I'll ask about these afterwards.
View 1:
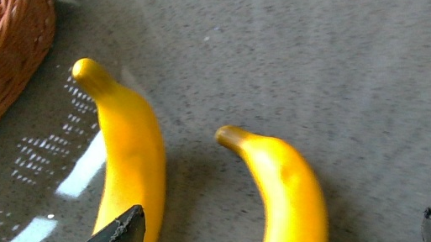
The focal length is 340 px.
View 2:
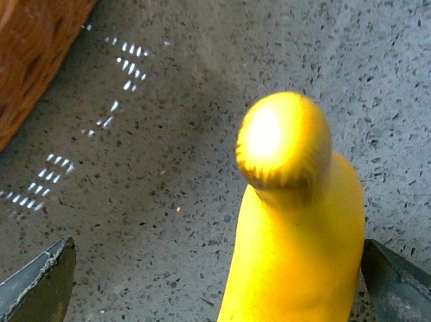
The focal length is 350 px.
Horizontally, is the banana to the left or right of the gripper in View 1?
left
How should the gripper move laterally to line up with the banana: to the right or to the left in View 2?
right
